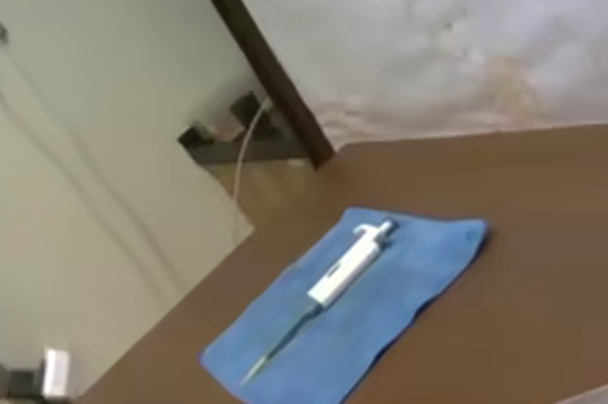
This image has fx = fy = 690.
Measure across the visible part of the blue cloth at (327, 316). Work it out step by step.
Actual size: about 29.7 cm
Edge pixels: (249, 402), (417, 220)
Size in pixels = sqrt((417 - 249)^2 + (402 - 220)^2) = 248 px
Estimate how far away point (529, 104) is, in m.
0.831
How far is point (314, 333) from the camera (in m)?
0.788
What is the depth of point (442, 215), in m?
0.829
